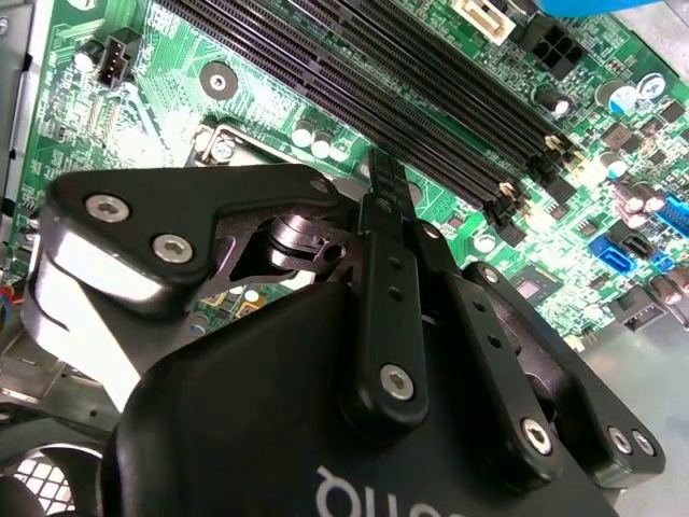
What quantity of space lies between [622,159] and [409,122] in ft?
0.245

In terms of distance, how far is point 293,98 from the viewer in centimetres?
13.9

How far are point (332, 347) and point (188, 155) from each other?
10.4cm

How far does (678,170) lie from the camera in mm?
148

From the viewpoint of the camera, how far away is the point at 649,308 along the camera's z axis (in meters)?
0.177

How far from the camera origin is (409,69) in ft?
0.419

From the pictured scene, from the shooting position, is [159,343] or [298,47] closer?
[159,343]

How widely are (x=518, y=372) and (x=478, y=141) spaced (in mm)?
87

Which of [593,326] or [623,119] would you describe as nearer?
[623,119]

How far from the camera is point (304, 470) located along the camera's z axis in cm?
5.7

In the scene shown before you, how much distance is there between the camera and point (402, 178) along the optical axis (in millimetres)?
143

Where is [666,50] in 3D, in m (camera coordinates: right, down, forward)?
(0.097, -0.062, 0.126)

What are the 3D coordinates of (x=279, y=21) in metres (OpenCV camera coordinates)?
(-0.018, -0.067, 0.121)

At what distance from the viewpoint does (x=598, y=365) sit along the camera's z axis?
8.20 inches

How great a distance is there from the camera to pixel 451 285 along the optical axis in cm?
10.4

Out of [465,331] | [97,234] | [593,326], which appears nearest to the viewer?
[97,234]

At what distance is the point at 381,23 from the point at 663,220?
0.411 ft

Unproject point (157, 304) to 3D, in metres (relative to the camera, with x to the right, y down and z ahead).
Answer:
(-0.031, 0.008, 0.071)

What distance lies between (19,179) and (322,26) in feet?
0.421

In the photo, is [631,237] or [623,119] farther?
[631,237]

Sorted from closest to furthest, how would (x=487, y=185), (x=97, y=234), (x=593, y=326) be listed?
(x=97, y=234)
(x=487, y=185)
(x=593, y=326)

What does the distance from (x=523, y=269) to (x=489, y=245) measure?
21 millimetres

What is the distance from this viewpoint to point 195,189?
89mm
